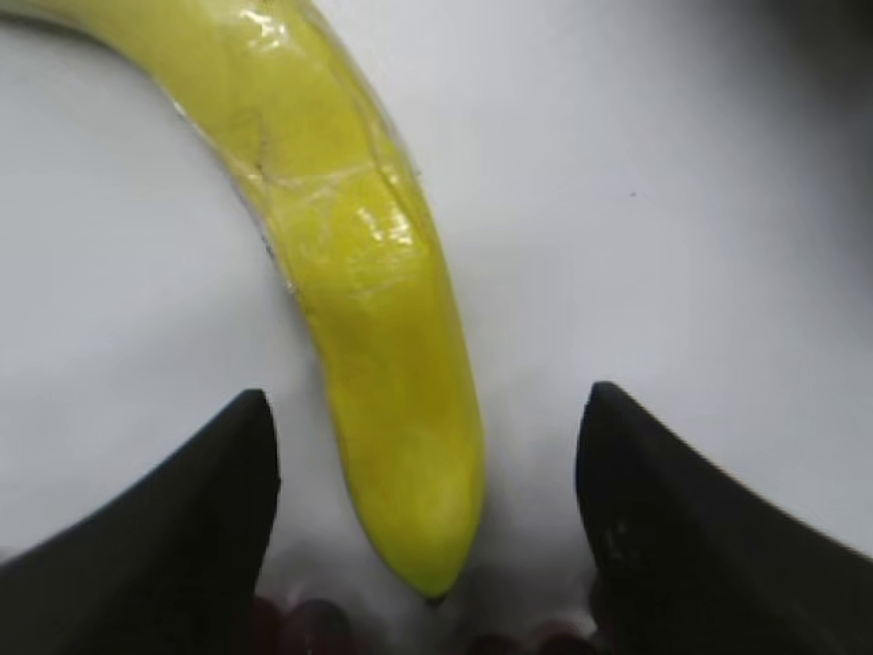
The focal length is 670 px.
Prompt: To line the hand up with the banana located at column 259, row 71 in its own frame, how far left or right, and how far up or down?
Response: 32 mm left, then 60 mm up

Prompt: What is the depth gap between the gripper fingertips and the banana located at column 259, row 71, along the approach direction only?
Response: 36 mm

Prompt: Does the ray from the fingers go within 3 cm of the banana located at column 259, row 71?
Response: No

